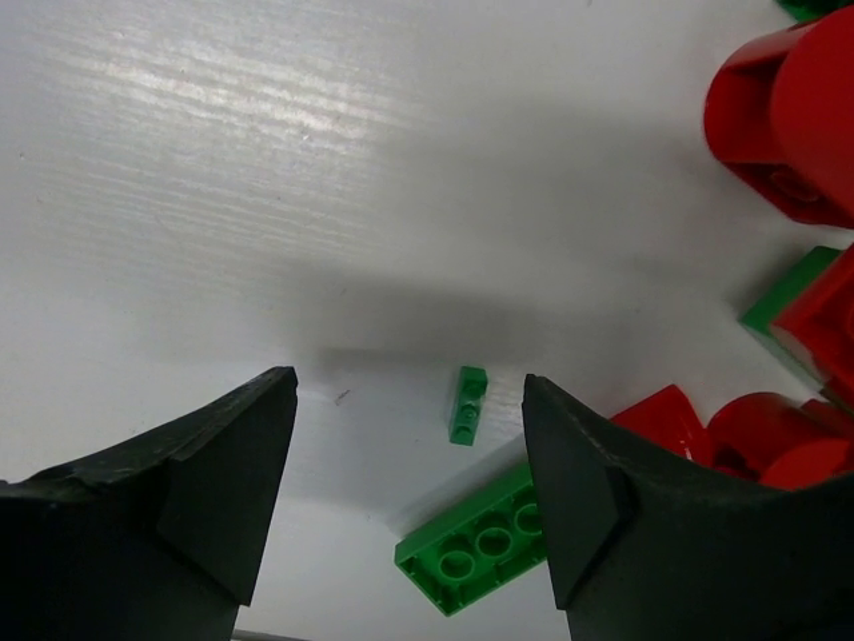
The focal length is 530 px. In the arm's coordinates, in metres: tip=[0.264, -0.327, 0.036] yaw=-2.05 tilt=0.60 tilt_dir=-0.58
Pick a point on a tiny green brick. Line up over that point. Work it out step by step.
Tiny green brick: at (467, 403)
Where the gripper would land: (404, 358)
Error right in the image ≈ 0.020 m
Error up in the image ≈ -0.013 m
Image right, in the arm's axes = (cos(yaw), sin(yaw)) = (cos(-2.05), sin(-2.05)) = (-0.461, -0.887)
Image up, in the arm's axes = (-sin(yaw), cos(yaw)) = (0.887, -0.461)
Move = error right × image right + error up × image up = 0.020 × (-0.461, -0.887) + (-0.013) × (0.887, -0.461) = (-0.021, -0.012) m
Goal = tip + move = (0.264, -0.327) + (-0.021, -0.012) = (0.243, -0.339) m
Distance to move = √((-0.021)² + (-0.012)²) = 0.024 m
Lined up to begin with (within 0.02 m)? 0.024 ≥ 0.02, so no
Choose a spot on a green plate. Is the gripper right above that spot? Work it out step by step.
Green plate: at (481, 550)
Where the gripper would land: (404, 358)
Error right in the image ≈ 0.026 m
Error up in the image ≈ -0.067 m
Image right, in the arm's axes = (cos(yaw), sin(yaw)) = (cos(-2.05), sin(-2.05)) = (-0.461, -0.887)
Image up, in the arm's axes = (-sin(yaw), cos(yaw)) = (0.887, -0.461)
Move = error right × image right + error up × image up = 0.026 × (-0.461, -0.887) + (-0.067) × (0.887, -0.461) = (-0.071, 0.008) m
Goal = tip + move = (0.264, -0.327) + (-0.071, 0.008) = (0.193, -0.319) m
Distance to move = √((-0.071)² + 0.008²) = 0.071 m
Lined up (within 0.02 m)? 0.071 ≥ 0.02, so no
